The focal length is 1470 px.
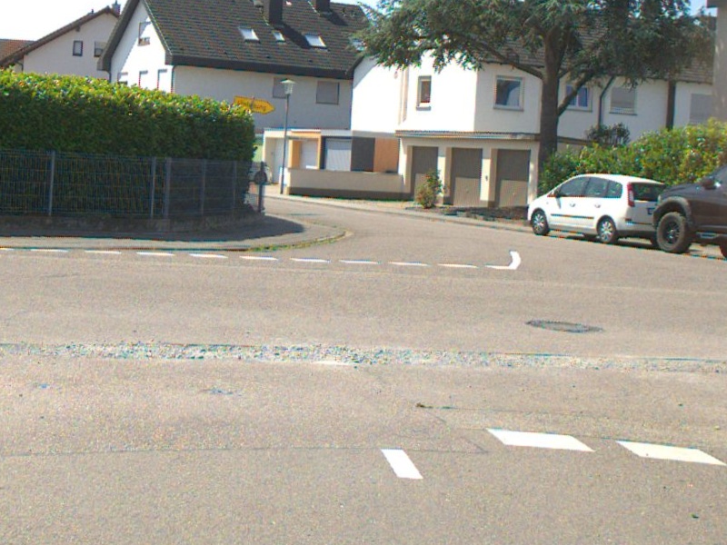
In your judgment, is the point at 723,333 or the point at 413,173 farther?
the point at 413,173

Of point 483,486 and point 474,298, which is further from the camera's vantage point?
point 474,298

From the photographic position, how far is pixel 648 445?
28.7 feet

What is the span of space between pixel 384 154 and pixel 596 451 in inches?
2211

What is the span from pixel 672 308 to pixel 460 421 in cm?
813

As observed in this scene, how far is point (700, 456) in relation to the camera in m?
8.55

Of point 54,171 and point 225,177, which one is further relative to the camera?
point 225,177

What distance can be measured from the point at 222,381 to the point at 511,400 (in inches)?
74.7

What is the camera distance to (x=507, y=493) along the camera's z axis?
7.09m

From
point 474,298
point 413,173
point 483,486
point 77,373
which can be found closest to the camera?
point 483,486

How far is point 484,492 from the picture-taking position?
7.08 metres

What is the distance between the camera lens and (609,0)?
46440mm

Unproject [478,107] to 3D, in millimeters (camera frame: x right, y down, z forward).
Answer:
(5062, -6996, 65756)

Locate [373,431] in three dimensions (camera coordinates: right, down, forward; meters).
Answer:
(0.04, 0.83, 8.29)

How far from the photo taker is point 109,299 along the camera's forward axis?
13405 millimetres

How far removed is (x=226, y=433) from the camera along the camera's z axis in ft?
26.1

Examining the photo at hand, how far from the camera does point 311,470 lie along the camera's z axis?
7.11 metres

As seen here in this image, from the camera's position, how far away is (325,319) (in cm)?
1337

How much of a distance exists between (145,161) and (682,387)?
16180mm

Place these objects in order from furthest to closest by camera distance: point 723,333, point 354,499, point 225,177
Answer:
1. point 225,177
2. point 723,333
3. point 354,499

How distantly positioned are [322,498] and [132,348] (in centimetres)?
436

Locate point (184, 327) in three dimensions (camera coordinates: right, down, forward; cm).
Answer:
(-147, 43, 1196)

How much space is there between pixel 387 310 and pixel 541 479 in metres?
7.23
